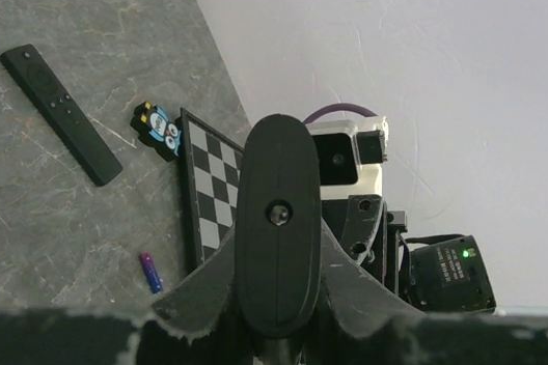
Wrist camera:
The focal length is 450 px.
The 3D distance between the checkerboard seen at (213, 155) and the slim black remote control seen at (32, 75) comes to 10.4 in.
